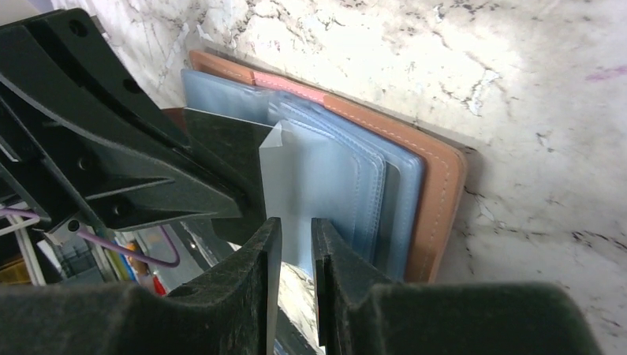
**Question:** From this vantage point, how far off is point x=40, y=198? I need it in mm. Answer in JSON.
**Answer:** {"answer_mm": 163}

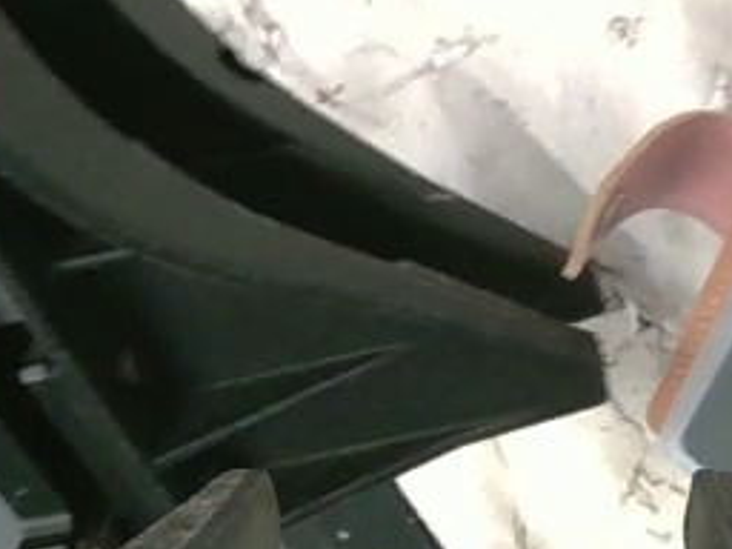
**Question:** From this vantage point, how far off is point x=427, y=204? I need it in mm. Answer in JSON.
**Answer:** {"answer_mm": 227}

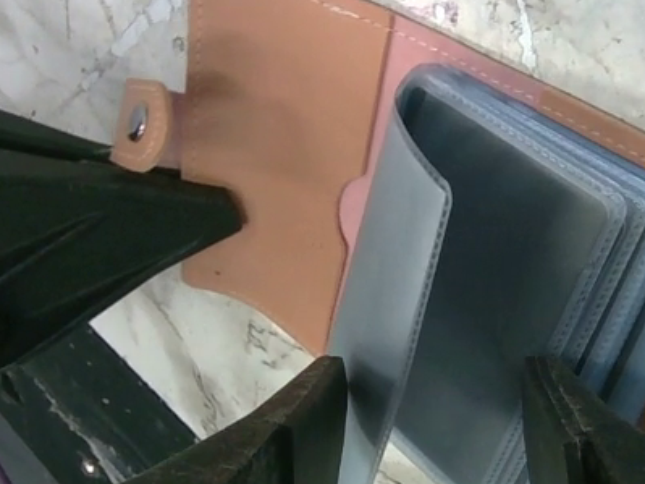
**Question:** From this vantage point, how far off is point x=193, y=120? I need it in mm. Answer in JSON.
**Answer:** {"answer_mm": 206}

